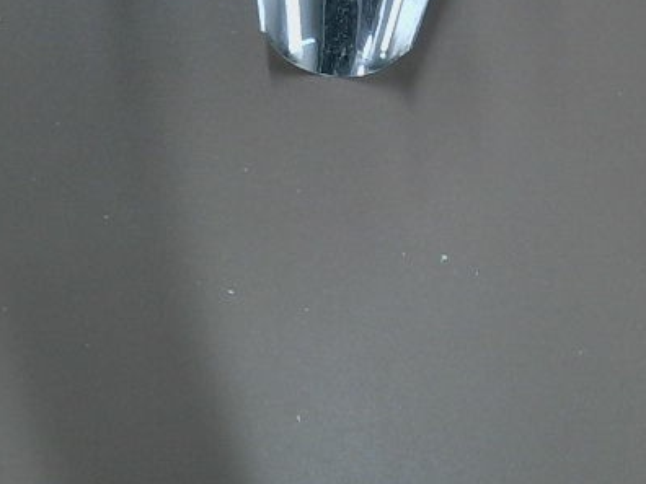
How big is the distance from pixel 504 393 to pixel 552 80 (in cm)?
15.0

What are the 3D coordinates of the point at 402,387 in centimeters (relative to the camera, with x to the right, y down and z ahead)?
(3.8, 7.0, 36.2)

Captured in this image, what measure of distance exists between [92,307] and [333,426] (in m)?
0.128

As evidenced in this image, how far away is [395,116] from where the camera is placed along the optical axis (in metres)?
0.352

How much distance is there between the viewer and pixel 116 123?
35.1cm

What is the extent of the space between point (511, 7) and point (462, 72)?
3.8 cm

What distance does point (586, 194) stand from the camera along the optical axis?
1.170 ft

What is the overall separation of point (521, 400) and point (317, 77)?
0.597 feet

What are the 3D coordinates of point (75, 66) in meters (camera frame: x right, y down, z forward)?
(-0.114, -0.081, 0.349)

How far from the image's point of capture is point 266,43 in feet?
1.147

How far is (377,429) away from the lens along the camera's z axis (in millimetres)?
363

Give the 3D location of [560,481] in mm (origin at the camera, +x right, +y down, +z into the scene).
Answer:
(115, 117, 367)

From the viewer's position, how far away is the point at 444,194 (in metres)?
0.355

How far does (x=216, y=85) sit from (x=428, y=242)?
0.123 meters

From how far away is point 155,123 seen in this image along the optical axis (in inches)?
13.82

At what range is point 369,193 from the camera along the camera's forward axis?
0.355 metres

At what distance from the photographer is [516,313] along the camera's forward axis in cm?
36.0

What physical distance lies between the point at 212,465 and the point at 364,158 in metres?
0.164
